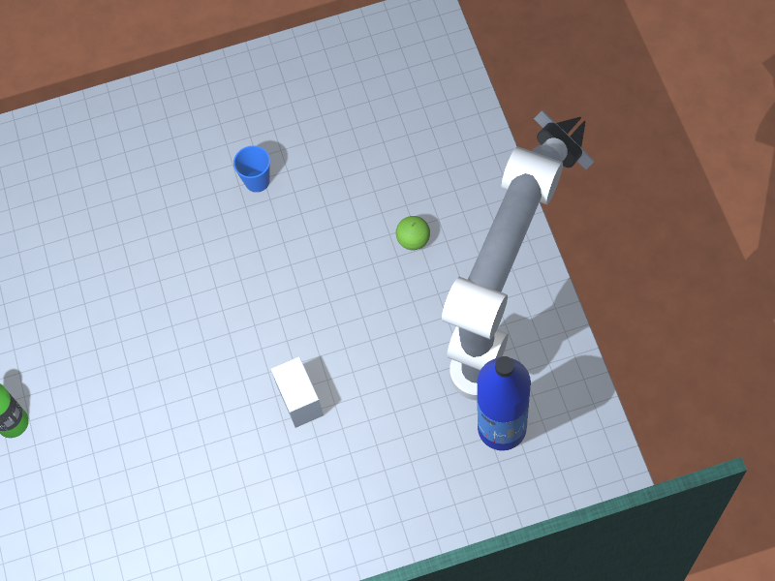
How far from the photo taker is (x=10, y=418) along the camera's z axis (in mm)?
2584

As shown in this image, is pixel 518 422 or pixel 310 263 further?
pixel 310 263

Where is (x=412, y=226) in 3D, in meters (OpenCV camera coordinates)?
(0.046, -0.120, 2.712)

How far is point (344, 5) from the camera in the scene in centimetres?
387.4

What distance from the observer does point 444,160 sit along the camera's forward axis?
283.5cm

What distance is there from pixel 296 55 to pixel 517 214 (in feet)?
2.466

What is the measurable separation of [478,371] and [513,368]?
0.715 feet

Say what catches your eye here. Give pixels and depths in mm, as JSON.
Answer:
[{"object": "block", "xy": [297, 391], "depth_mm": 2564}, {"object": "cup", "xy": [253, 168], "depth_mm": 2837}]

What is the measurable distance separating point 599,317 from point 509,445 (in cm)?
96.9

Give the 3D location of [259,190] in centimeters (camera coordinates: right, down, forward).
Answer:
(-24.9, -19.4, 282.1)

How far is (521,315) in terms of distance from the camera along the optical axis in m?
2.693

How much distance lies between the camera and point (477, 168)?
9.263 ft

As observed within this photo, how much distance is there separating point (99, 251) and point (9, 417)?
1.282ft

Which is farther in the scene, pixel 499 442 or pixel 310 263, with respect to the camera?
pixel 310 263

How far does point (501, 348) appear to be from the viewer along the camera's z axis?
98.33 inches

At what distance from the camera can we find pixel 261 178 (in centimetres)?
277.2

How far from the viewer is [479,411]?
8.145ft

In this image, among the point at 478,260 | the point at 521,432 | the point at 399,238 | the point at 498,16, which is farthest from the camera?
the point at 498,16
